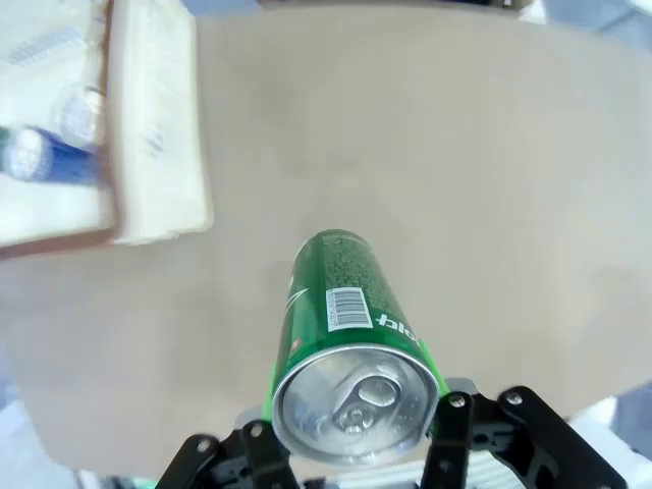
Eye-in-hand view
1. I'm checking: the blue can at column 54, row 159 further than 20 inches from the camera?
no
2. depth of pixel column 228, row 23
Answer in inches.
roughly 13.6 inches
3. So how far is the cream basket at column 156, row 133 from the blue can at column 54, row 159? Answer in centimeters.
roughly 11.4 centimeters
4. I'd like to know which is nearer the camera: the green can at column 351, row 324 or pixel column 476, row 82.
the green can at column 351, row 324
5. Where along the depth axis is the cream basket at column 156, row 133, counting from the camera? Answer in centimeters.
roughly 25.2 centimeters
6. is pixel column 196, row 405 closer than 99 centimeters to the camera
yes
